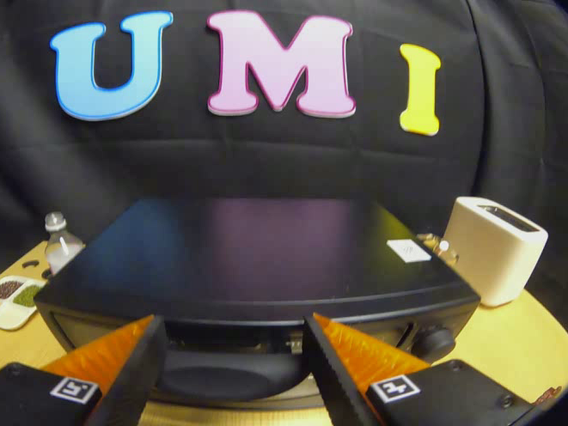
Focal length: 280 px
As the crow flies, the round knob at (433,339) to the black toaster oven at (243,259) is 16 centimetres.
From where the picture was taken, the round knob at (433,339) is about 17 centimetres away.
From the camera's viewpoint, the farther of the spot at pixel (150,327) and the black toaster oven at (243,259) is the black toaster oven at (243,259).
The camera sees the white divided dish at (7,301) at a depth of 28 centimetres.
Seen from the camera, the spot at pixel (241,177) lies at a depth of 64 centimetres.
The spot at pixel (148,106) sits 54 centimetres from the camera.
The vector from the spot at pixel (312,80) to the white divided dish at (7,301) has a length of 83 centimetres.
